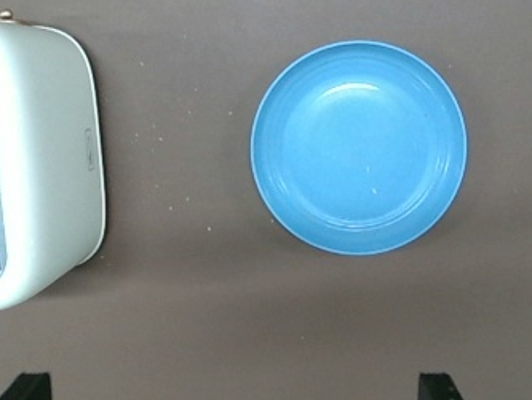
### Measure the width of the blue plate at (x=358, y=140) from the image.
19.7 centimetres

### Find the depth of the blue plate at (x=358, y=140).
It's about 58.8 centimetres away.

